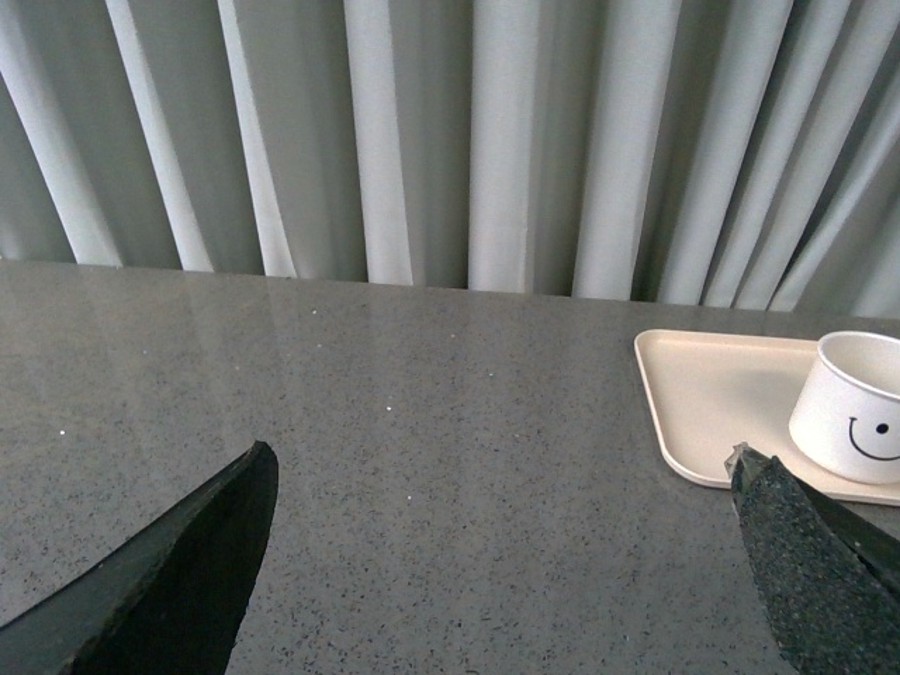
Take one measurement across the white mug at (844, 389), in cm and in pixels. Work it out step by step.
Actual span ≈ 11.6 cm
Opposite edges: (844, 332), (844, 476)
Span in the image = 476 - 332 = 144 px
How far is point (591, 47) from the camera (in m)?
0.565
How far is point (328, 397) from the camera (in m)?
0.516
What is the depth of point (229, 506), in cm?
8.1
